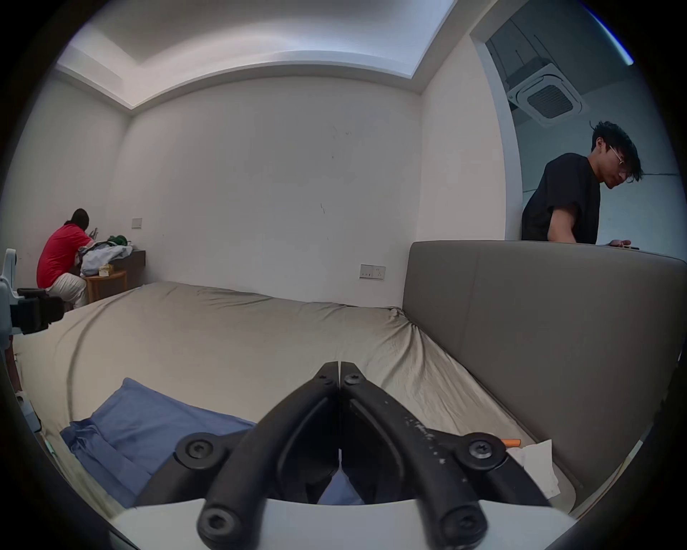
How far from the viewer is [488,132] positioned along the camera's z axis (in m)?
0.60

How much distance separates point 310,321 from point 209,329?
51.6 centimetres

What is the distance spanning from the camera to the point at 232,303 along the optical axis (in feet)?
3.68

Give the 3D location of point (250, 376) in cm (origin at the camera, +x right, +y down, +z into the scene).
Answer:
(-28.1, 30.5, 52.5)

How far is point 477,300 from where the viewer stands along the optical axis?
0.63 m

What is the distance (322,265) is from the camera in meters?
1.39

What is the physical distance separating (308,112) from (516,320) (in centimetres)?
175.5

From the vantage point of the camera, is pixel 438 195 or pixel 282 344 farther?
pixel 438 195

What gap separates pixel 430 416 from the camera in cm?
43.0

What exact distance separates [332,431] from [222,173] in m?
1.70

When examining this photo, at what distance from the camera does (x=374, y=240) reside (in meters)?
1.39

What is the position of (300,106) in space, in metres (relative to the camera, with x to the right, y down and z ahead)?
(-0.339, -1.313, 1.199)

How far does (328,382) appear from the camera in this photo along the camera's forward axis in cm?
8.5

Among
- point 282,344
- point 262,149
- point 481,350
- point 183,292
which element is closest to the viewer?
point 481,350

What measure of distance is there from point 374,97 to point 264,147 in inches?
38.21

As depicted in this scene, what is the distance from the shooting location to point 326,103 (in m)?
1.21

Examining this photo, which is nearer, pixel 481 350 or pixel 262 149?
pixel 481 350

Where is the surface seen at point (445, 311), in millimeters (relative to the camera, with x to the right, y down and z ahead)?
(461, 163, 842)

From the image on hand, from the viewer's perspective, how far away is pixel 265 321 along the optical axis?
3.165ft

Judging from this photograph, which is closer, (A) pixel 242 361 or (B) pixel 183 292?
(A) pixel 242 361

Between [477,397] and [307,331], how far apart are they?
29.67 inches

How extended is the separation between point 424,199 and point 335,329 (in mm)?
1038

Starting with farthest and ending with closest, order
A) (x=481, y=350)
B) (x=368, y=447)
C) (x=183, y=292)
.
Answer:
1. (x=183, y=292)
2. (x=481, y=350)
3. (x=368, y=447)
